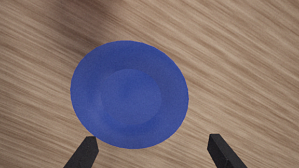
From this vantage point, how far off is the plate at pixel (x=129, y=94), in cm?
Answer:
16.2 cm
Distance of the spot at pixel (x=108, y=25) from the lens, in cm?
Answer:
14.1 cm
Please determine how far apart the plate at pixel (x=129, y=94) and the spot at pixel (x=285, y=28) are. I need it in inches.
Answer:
7.8 in
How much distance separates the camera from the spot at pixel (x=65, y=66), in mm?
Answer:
157 mm
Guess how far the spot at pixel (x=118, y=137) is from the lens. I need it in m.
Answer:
0.173 m
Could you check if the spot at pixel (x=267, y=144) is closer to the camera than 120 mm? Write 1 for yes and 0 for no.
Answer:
0
